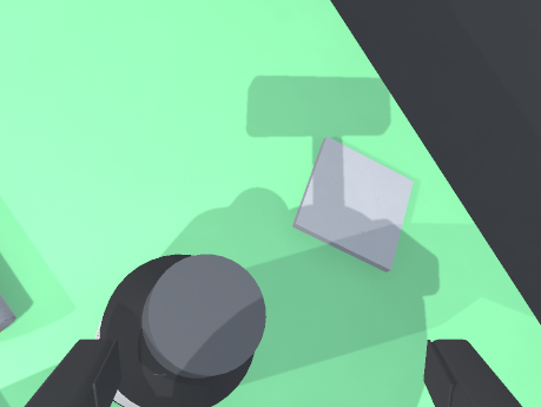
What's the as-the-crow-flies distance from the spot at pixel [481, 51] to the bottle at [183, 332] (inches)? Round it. Roughly 23 inches in a straight line.
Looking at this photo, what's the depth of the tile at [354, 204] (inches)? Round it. The camera is 11 inches from the tile at [354, 204].
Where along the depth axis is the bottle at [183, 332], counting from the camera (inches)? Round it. It's about 5 inches away.
